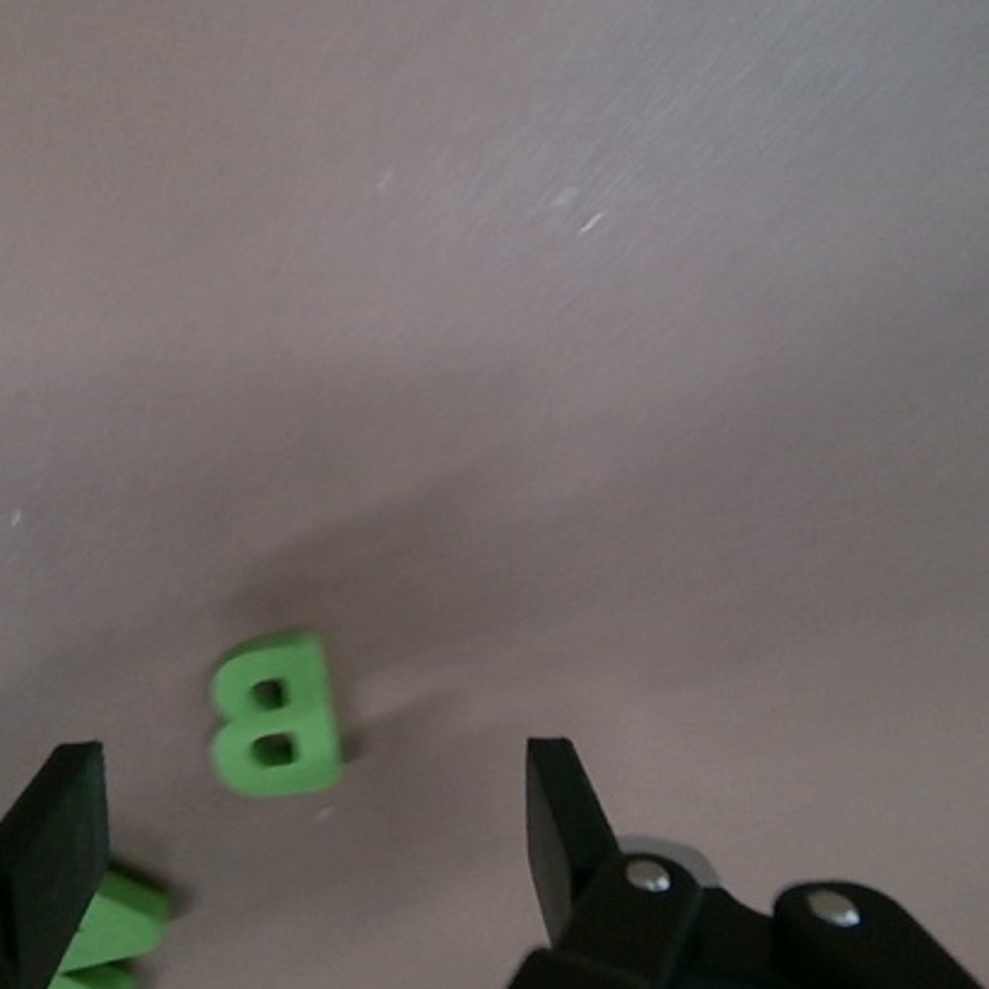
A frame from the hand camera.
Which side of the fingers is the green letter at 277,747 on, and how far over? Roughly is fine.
9 millimetres left
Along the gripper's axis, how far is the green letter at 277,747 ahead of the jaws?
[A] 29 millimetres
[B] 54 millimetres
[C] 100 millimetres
[A]
